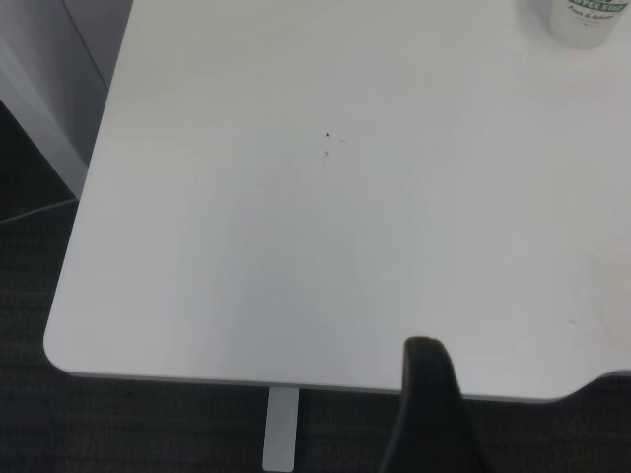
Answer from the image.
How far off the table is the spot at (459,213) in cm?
0.0
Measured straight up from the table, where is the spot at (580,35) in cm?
1.5
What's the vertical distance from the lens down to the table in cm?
47.1
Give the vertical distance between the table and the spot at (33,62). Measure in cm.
6.4
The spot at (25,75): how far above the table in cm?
7.7
